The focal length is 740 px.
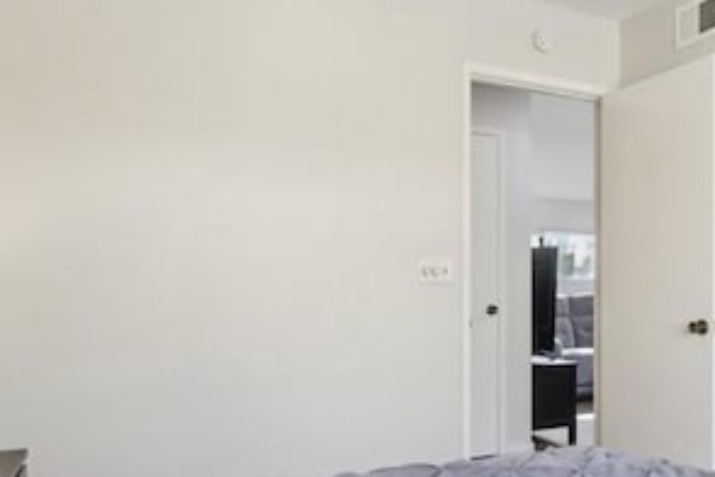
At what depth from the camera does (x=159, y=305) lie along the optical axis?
3055 mm

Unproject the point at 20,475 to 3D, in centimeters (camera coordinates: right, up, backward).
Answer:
(-104, -77, -260)

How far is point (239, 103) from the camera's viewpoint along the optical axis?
322cm

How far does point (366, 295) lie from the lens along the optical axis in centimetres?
331

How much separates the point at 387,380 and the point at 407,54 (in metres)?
1.48

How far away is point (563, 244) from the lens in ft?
29.7

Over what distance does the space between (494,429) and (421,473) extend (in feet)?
9.87

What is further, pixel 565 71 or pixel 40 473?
pixel 565 71

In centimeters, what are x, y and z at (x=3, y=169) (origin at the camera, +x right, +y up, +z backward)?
(-119, 22, -297)

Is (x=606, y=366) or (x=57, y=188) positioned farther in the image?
(x=606, y=366)

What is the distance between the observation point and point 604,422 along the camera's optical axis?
3648mm

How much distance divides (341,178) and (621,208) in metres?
1.40

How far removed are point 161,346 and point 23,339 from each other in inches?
17.4

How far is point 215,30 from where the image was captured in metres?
3.22

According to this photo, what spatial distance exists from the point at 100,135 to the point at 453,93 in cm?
148

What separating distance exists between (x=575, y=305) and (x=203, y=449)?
235 inches

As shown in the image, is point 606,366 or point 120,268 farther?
point 606,366

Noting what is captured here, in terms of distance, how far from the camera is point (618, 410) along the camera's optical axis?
3.52 metres

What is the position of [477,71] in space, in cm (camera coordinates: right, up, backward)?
(59, 80, -359)

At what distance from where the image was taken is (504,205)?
484 centimetres

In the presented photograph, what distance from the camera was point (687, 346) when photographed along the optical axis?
304cm
